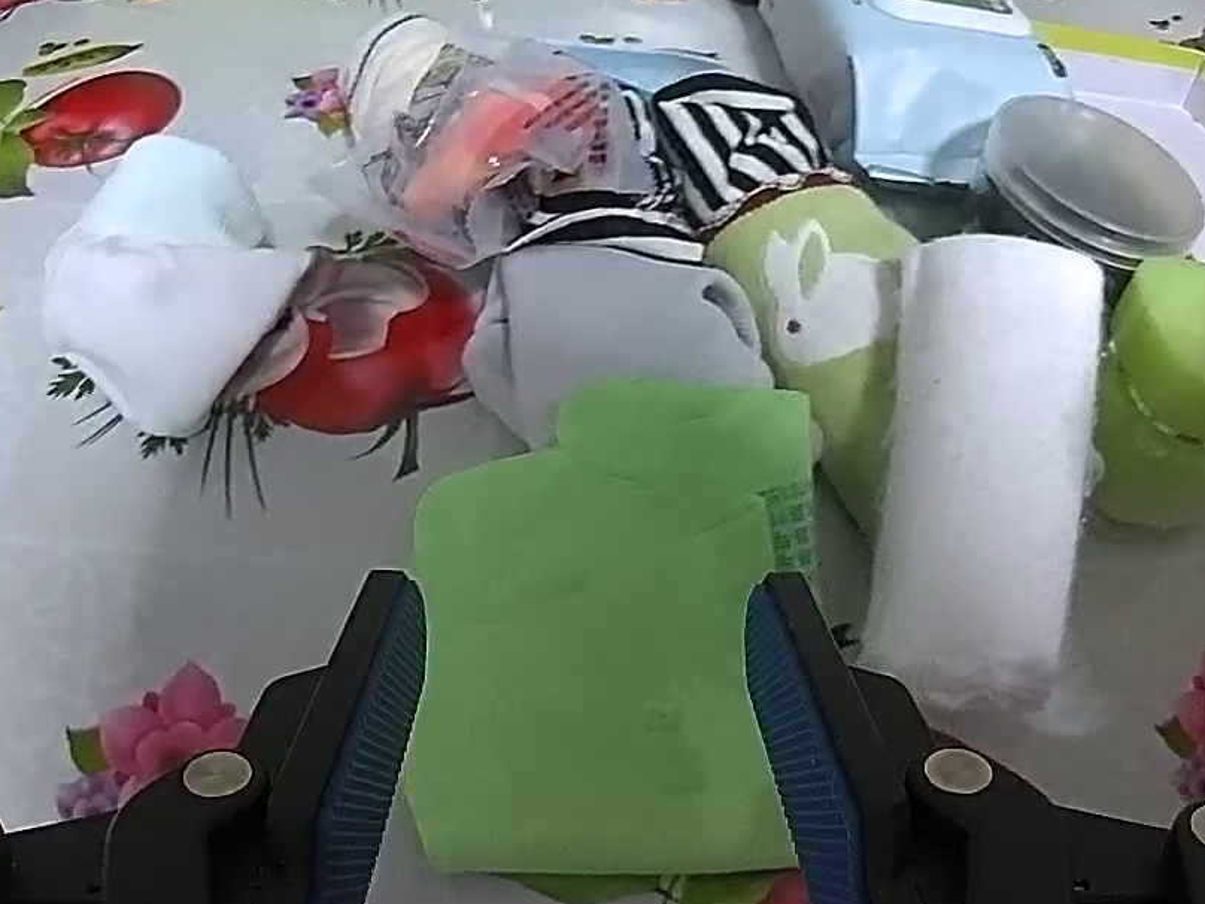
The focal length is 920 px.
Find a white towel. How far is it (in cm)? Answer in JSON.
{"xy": [1001, 322], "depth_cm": 17.8}
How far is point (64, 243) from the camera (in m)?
0.21
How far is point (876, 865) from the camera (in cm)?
6.9
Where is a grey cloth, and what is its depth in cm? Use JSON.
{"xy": [570, 315], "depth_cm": 20.2}
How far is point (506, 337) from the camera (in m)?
0.21
